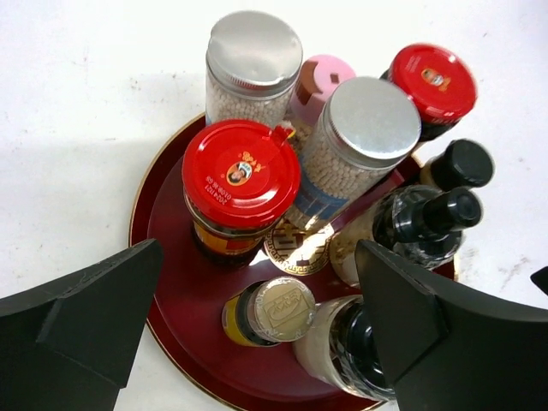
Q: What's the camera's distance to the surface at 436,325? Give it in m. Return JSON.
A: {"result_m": 0.079}
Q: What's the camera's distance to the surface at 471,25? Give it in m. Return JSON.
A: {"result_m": 0.481}
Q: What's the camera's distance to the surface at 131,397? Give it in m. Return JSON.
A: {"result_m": 0.257}
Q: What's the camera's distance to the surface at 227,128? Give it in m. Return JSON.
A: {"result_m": 0.192}
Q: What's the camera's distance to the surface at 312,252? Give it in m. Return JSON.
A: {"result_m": 0.319}
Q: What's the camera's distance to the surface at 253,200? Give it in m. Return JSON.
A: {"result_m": 0.180}
